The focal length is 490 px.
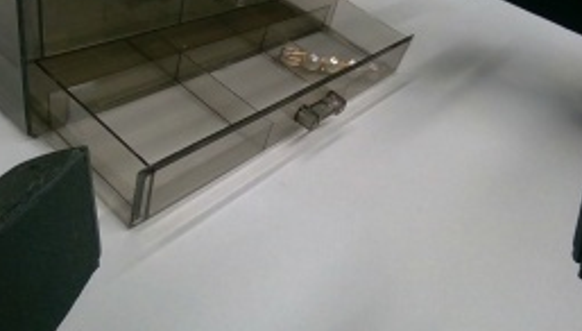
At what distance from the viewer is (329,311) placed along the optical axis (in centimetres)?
19.0

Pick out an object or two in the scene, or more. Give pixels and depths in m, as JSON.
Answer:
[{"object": "chest", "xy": [247, 128], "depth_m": 0.217}]

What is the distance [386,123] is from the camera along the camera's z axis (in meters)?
0.298

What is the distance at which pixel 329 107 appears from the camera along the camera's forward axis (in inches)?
10.33

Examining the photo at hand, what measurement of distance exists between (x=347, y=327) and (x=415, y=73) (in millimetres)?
225

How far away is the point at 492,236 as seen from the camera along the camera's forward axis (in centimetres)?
24.6

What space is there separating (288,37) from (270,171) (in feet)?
0.437

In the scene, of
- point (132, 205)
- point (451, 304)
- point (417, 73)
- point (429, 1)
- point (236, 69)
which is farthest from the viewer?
point (429, 1)

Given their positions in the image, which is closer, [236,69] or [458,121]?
[236,69]

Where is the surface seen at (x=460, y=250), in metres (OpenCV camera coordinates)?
(0.080, 0.040, 0.234)

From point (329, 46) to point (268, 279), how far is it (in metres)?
0.208

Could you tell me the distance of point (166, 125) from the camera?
9.47 inches

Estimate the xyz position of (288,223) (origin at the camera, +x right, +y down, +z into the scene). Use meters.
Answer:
(-0.001, 0.025, 0.218)

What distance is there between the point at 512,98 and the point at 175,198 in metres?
0.280

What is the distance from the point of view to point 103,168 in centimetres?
19.7

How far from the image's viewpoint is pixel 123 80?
0.788ft

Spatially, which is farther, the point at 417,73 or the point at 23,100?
the point at 417,73

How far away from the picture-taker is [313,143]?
265mm
